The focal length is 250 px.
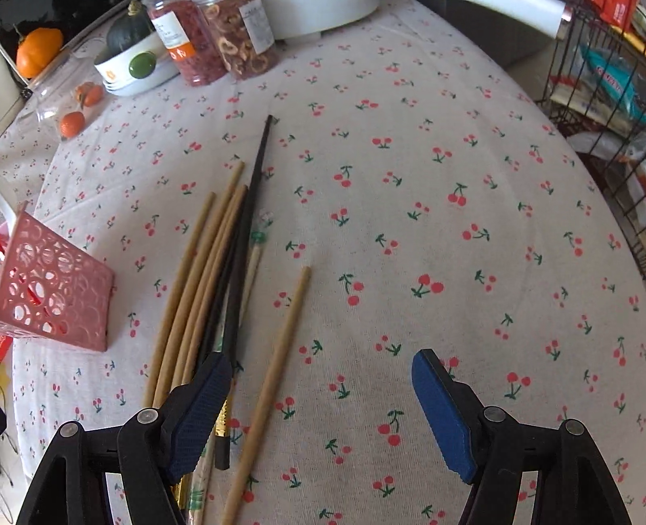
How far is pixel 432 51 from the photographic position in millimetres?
233

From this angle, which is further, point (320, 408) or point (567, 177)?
point (567, 177)

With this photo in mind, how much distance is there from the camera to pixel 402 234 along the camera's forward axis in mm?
169

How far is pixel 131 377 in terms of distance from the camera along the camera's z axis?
16.2 cm

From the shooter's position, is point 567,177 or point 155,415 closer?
point 155,415

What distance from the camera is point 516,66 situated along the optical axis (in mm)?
621

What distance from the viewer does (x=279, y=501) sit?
0.406 feet

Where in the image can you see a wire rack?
(598,81)

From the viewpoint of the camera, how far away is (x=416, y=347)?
0.477ft

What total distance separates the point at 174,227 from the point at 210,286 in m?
0.07

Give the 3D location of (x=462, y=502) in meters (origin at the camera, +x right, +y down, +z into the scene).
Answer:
(0.071, 0.120, 0.107)

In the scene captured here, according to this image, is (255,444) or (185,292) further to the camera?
(185,292)

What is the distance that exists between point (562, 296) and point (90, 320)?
1.021 feet

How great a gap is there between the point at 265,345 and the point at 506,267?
14.5 cm

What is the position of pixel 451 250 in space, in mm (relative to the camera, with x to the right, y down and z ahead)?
(73, -12, 161)

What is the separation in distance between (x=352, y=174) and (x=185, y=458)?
180 millimetres

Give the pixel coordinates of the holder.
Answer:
(57,287)

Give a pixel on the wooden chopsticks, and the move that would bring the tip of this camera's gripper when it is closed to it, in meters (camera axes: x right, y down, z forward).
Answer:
(194, 283), offset (-0.083, -0.029, 0.045)

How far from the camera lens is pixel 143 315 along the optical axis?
0.582 ft

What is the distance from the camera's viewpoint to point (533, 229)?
0.15 meters
